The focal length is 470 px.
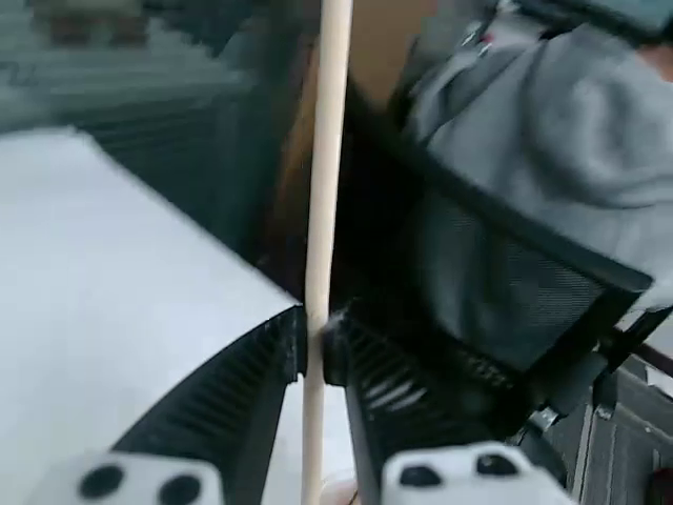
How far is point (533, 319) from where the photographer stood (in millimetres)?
614

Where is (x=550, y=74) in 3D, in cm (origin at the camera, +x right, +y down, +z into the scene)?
(28.2, -24.8, 66.2)

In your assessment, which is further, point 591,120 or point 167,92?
point 167,92

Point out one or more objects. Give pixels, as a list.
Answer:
- wooden chopstick [328, 158]

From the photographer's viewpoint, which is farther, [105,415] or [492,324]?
[492,324]

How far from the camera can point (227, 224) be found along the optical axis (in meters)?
1.176

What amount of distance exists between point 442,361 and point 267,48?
28.27 inches

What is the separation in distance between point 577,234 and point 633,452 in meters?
1.223

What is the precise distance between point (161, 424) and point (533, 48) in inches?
29.91

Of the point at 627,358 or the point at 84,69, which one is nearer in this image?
the point at 84,69

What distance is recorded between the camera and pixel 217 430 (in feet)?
0.287

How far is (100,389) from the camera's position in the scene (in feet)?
1.322

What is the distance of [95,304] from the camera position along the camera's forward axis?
473 millimetres

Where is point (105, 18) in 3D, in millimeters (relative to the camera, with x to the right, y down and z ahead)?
(-363, -352, 714)

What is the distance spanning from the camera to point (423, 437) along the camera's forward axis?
87 millimetres

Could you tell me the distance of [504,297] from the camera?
632 mm

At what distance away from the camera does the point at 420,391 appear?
0.100m

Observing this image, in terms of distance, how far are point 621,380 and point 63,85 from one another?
1.937m
